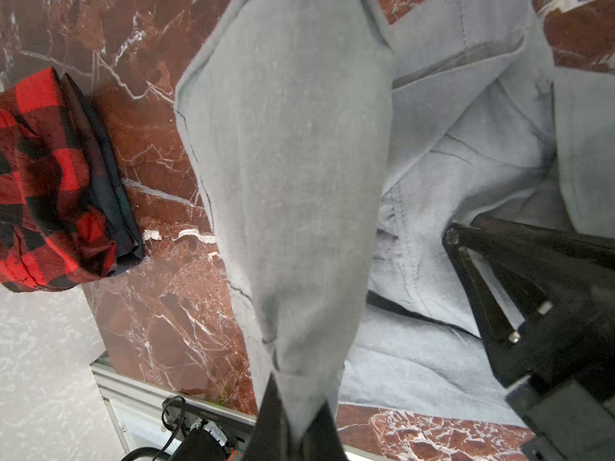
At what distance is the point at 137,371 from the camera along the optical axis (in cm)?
42.9

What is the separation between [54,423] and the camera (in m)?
0.451

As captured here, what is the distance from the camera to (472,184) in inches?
6.24

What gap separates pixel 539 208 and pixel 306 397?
16.7 cm

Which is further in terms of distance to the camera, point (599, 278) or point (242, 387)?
point (242, 387)

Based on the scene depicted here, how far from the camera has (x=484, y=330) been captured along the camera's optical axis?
140mm

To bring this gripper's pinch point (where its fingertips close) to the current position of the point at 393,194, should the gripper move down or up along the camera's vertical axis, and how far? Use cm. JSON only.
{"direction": "up", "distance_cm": 7.3}

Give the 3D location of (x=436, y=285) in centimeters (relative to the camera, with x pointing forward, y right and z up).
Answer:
(17.8, 8.6, -3.5)

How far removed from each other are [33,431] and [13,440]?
2.3cm

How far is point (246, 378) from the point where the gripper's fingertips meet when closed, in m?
0.264

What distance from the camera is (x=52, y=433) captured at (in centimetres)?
45.0

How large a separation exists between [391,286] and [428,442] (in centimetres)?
15.8

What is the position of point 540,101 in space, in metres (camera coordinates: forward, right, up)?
(0.138, 0.121, 0.063)

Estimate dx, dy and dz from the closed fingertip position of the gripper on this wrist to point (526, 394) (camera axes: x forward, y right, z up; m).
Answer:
(0.020, 0.097, -0.015)

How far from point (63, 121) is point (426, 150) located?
1.101 ft

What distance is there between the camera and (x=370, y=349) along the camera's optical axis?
0.211 meters

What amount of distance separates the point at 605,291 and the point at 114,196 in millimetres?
391

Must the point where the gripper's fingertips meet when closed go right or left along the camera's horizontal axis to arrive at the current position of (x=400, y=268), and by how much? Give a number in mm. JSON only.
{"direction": "right", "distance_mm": 69}

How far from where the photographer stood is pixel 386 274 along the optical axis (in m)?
0.187

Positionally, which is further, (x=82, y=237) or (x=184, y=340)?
(x=184, y=340)

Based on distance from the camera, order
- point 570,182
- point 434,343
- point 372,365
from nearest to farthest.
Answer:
point 570,182, point 434,343, point 372,365

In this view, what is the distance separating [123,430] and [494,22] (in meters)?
0.769

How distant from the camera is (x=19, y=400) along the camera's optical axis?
1.354ft

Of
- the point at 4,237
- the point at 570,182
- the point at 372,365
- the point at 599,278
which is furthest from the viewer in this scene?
the point at 4,237

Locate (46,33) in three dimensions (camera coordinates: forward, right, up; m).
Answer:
(0.289, -0.302, 0.213)

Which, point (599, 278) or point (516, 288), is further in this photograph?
point (516, 288)

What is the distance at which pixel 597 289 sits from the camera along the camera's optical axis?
0.312ft
